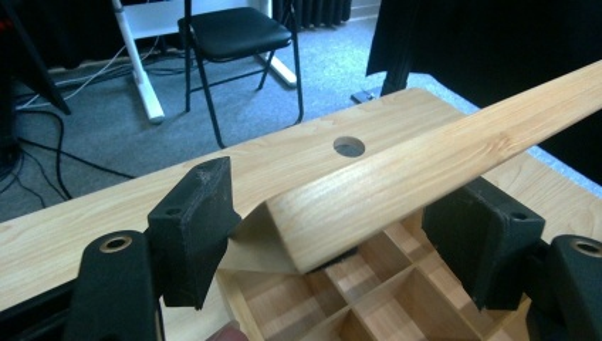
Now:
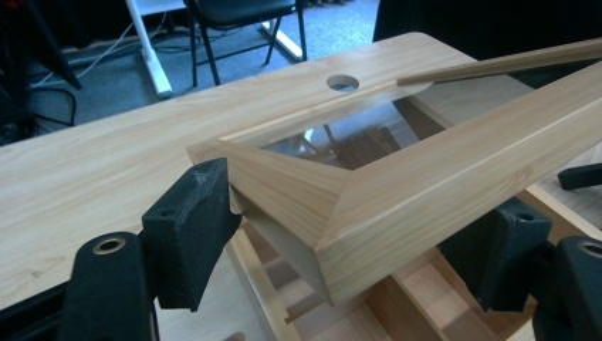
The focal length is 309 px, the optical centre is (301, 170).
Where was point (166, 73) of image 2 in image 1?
[158, 96]
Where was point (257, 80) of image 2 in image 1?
[264, 142]
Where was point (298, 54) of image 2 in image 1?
[292, 80]
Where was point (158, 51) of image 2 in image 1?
[150, 74]
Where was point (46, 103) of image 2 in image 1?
[31, 126]
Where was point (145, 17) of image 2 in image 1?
[138, 40]
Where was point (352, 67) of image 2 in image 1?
[357, 127]
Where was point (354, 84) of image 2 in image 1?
[359, 146]
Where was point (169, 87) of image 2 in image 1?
[161, 112]
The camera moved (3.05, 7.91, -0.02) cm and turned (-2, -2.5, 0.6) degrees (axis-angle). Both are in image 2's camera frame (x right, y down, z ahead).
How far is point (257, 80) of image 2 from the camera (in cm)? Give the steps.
In image 1: (264, 142)
Lens distortion: small
With the camera's turn undone = (264, 142) rotated by (2, 2.5, -0.6) degrees = (277, 132)
Disparity in y = 132 - 80 = 52 px
Pixels from centre = 132 - 170 = -38 px
Depth = (focal length * move down - pixels from centre * move ahead) / disparity = (309 * 7.91 - (-38) * (-0.02)) / 52 = (2444.19 - 0.76) / 52 = 2443.43 / 52 = 47.0 cm
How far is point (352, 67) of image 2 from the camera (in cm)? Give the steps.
In image 1: (357, 127)
Lens distortion: small
With the camera's turn undone = (357, 127) rotated by (2, 2.5, -0.6) degrees = (371, 115)
Disparity in y = 115 - 67 = 48 px
Pixels from centre = 115 - 170 = -55 px
Depth = (focal length * move down - pixels from centre * move ahead) / disparity = (309 * 7.91 - (-55) * (-0.02)) / 48 = (2444.19 - 1.1) / 48 = 2443.09 / 48 = 50.9 cm
